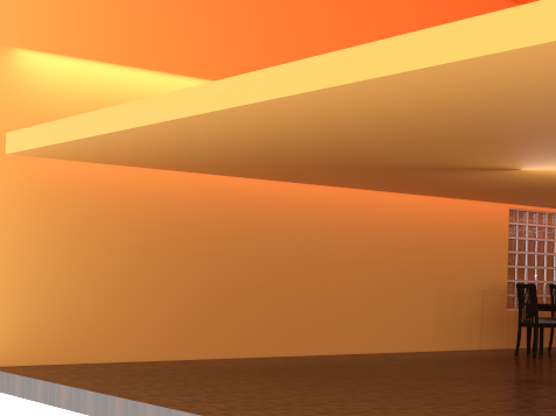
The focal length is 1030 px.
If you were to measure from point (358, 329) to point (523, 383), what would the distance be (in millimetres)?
3202

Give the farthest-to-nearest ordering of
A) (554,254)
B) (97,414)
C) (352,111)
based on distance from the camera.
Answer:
(554,254) → (97,414) → (352,111)

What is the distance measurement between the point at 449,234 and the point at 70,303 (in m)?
4.64

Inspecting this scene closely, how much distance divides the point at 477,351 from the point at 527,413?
5.68 metres

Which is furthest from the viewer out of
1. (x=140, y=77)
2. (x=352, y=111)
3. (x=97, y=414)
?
(x=140, y=77)

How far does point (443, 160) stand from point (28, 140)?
10.3 feet

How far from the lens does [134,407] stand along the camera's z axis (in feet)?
21.3

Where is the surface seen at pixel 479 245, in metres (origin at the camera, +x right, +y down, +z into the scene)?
(2.38, 0.43, 12.08)

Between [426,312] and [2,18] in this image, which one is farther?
[426,312]

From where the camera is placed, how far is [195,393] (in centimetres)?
698

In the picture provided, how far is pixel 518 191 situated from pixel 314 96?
17.6 feet

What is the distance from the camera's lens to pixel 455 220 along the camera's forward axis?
1186 centimetres

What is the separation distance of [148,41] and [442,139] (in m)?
3.90

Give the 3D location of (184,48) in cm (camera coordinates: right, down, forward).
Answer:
(-85, -147, 991)

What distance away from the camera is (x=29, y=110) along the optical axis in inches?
355

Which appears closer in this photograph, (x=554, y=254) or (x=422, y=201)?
(x=422, y=201)

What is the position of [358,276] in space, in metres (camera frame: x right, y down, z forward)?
(0.86, 0.73, 11.00)

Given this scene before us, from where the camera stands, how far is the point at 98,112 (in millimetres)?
7117

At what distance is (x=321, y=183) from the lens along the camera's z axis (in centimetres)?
1003

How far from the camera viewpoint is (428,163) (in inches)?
317

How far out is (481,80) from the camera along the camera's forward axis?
4729mm

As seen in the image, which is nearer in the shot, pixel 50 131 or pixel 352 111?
pixel 352 111

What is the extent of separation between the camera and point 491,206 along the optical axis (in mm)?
12215
